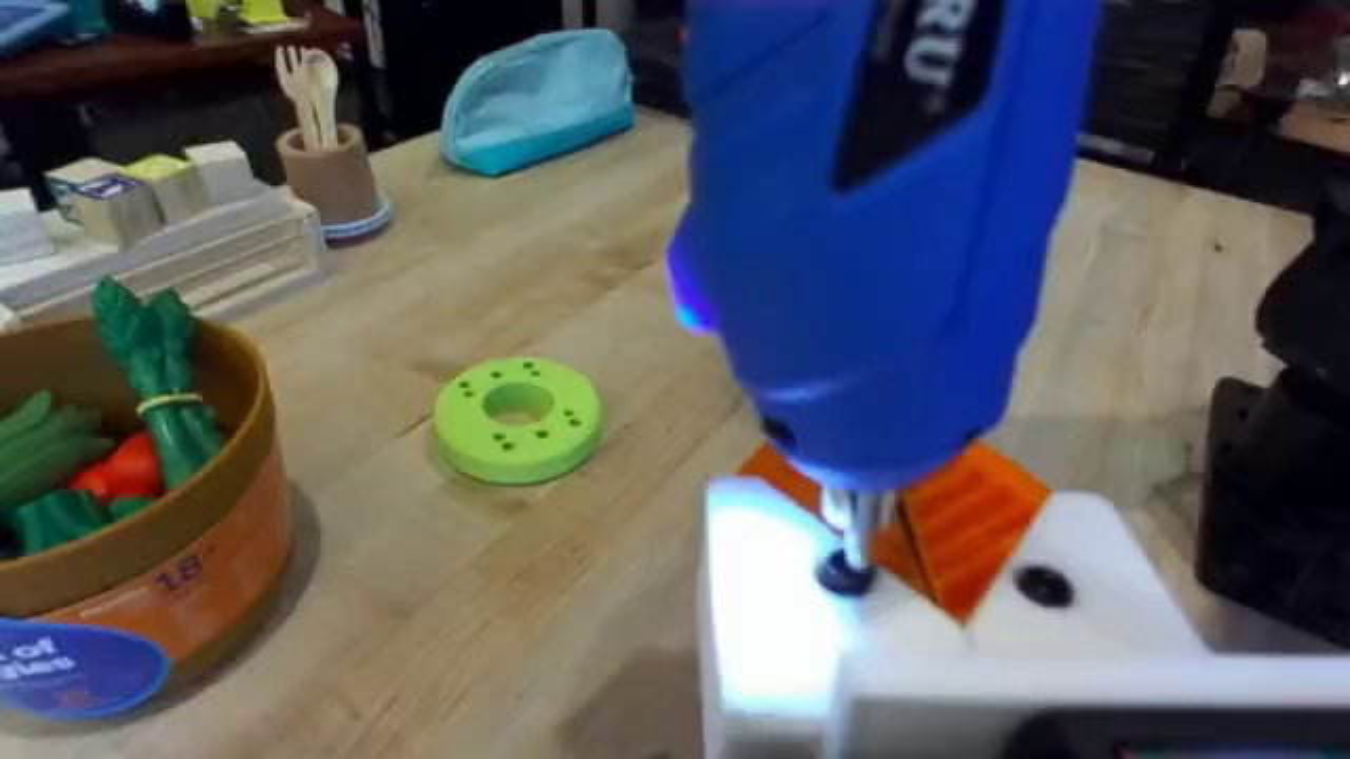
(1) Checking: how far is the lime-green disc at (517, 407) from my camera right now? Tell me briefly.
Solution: The z-distance from the camera to the lime-green disc at (517, 407) is 0.431 m.
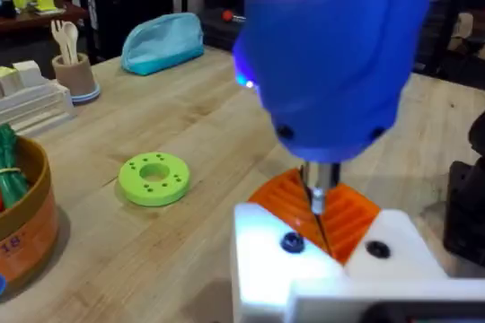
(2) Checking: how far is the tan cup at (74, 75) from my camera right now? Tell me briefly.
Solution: The z-distance from the camera to the tan cup at (74, 75) is 0.545 m.
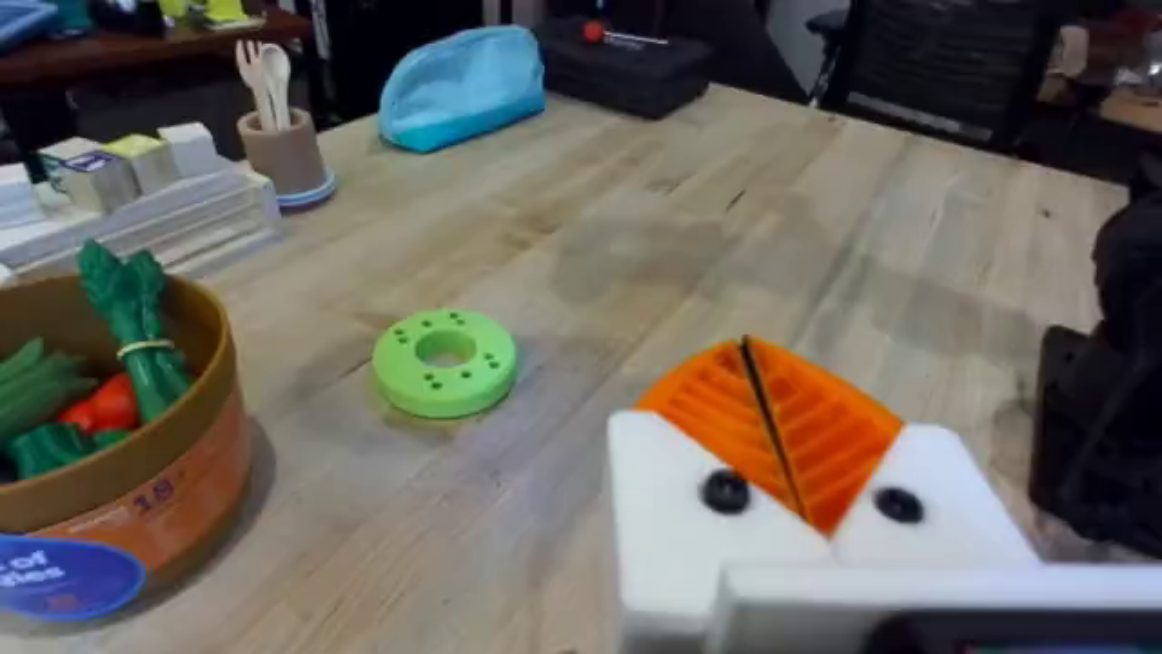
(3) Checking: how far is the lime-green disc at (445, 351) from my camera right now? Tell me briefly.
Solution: The z-distance from the camera to the lime-green disc at (445, 351) is 0.430 m.
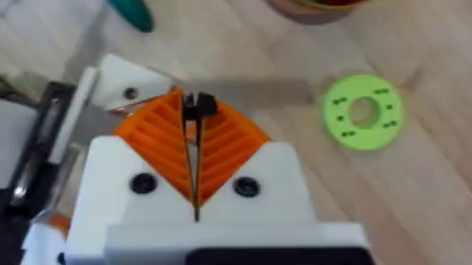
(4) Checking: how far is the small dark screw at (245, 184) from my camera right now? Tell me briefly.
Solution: The z-distance from the camera to the small dark screw at (245, 184) is 0.142 m.
